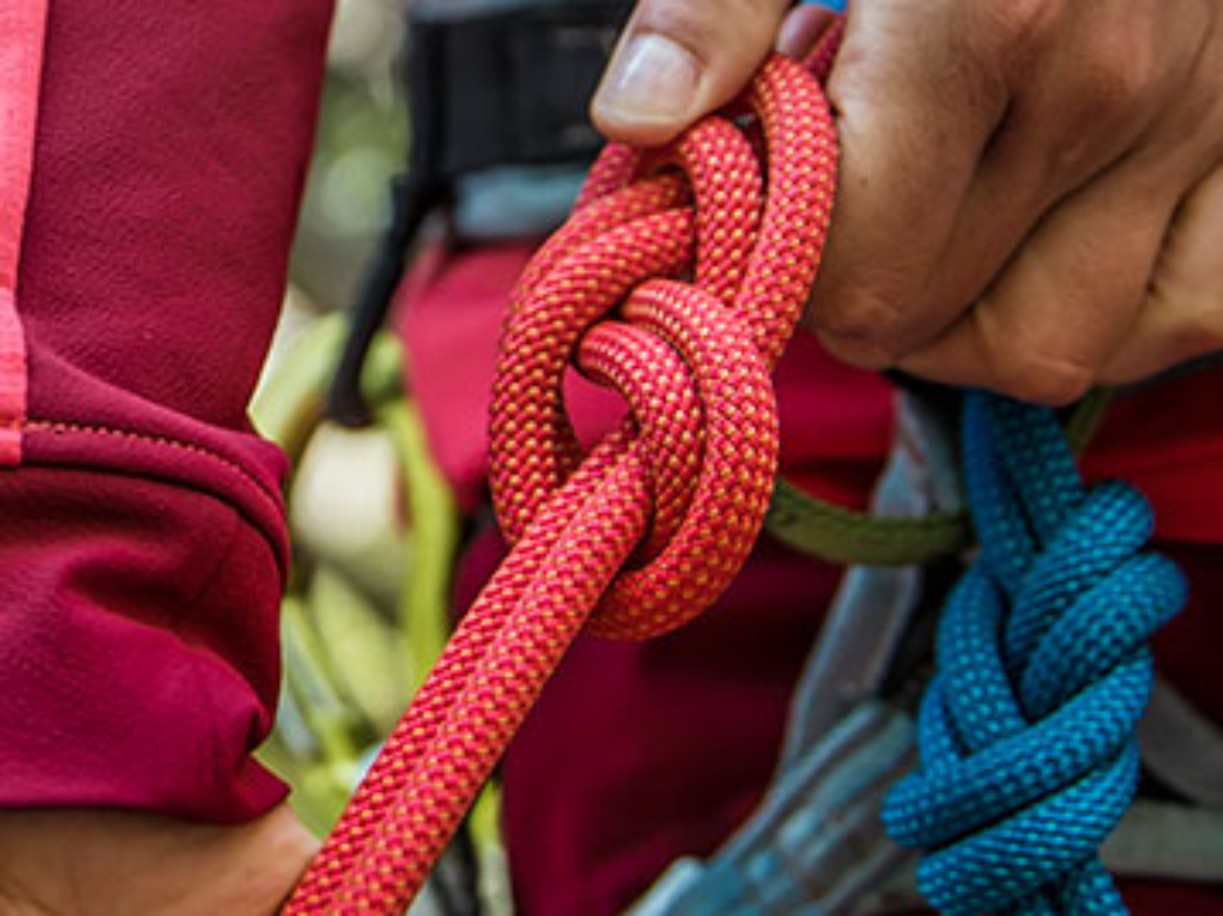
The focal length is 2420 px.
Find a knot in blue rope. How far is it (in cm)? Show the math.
Position in the image: (1036, 716)
Edges: (954, 914), (1122, 487)
Span in pixels = sqrt((1122 - 954)^2 + (914 - 487)^2) = 459 px
Physical span: about 9.5 cm
Distance from the camera = focal length * physical span / span in pixels = 2420 * 9.5 / 459 = 50.1 cm
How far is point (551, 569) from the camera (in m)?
0.43
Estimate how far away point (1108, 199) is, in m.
0.50
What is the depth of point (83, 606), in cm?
41.4
